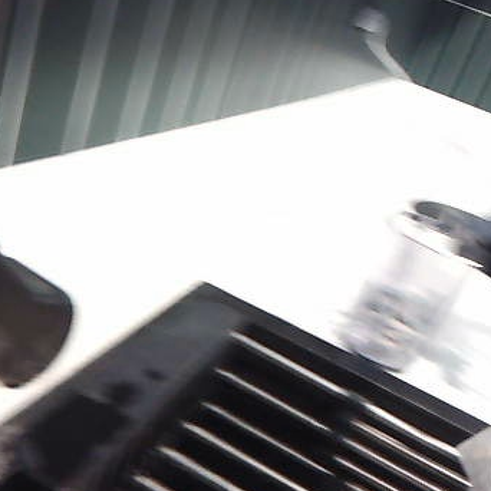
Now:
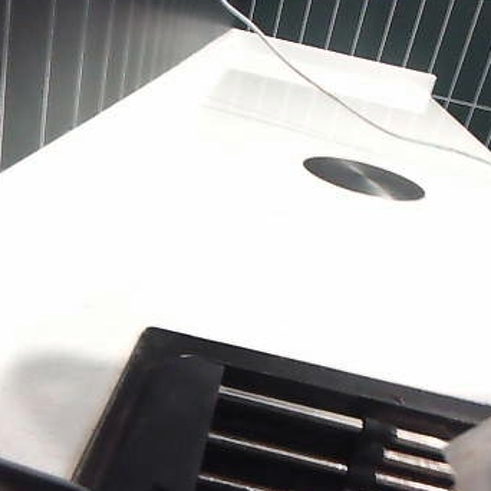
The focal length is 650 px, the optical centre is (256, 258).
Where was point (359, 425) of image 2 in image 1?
[344, 394]
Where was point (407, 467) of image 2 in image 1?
[372, 438]
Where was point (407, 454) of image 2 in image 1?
[375, 428]
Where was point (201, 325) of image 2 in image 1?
[247, 291]
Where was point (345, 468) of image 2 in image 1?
[322, 427]
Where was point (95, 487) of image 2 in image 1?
[113, 354]
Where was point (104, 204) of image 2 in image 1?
[213, 191]
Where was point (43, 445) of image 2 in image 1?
[91, 323]
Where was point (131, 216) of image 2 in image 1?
[231, 204]
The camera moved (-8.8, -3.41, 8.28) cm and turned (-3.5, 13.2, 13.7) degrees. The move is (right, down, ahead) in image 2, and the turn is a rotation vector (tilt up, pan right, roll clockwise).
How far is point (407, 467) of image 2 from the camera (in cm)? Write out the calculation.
In image 1: (372, 438)
Lens distortion: small
With the camera's turn undone = (372, 438) rotated by (3.5, -13.2, -13.7) degrees = (255, 379)
Parallax in x = 255 - 407 = -152 px
Pixels from centre = 255 - 256 = -1 px
Depth = (focal length * move right - pixels from centre * move ahead) / parallax = (650 * (-8.8) - (-1) * 8.28) / (-152) = (-5720 - (-8.28)) / (-152) = -5711.72 / (-152) = 37.6 cm
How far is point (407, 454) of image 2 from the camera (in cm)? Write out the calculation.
In image 1: (375, 428)
Lens distortion: small
With the camera's turn undone = (375, 428) rotated by (3.5, -13.2, -13.7) degrees = (256, 369)
Parallax in x = 256 - 407 = -151 px
Pixels from centre = 256 - 256 = 0 px
Depth = (focal length * move right - pixels from centre * move ahead) / parallax = (650 * (-8.8) - 0 * 8.28) / (-151) = (-5720 - 0) / (-151) = -5720 / (-151) = 37.9 cm
